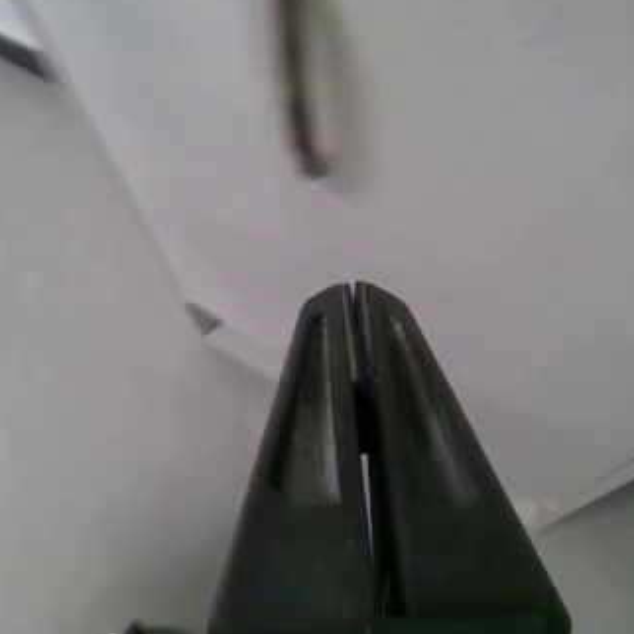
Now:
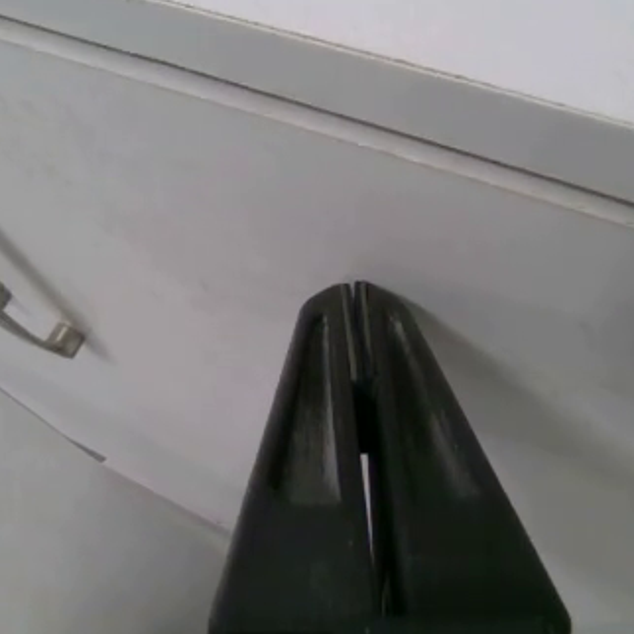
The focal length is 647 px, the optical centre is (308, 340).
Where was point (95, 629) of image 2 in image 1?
[189, 480]
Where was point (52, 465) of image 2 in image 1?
[159, 335]
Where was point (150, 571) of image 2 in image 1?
[243, 435]
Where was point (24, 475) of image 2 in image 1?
[133, 341]
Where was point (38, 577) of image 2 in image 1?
[140, 432]
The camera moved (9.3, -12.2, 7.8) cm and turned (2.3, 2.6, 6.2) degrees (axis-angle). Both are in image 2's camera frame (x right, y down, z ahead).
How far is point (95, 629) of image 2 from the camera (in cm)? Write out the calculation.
Match in image 1: (189, 480)
Lens distortion: small
With the camera's turn undone = (189, 480) rotated by (-2.3, -2.6, -6.2) degrees = (175, 523)
Disparity in y = 523 - 629 = -106 px
Pixels from centre = 523 - 340 = 183 px
Depth = (focal length * move down - pixels from centre * move ahead) / disparity = (647 * (-12.2) - 183 * 7.8) / (-106) = (-7893.4 - 1427.4) / (-106) = -9320.8 / (-106) = 87.9 cm
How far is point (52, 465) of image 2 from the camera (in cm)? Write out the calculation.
Match in image 1: (159, 335)
Lens distortion: small
With the camera's turn undone = (159, 335) rotated by (-2.3, -2.6, -6.2) degrees = (129, 379)
Disparity in y = 379 - 465 = -86 px
Pixels from centre = 379 - 340 = 39 px
Depth = (focal length * move down - pixels from centre * move ahead) / disparity = (647 * (-12.2) - 39 * 7.8) / (-86) = (-7893.4 - 304.2) / (-86) = -8197.6 / (-86) = 95.3 cm
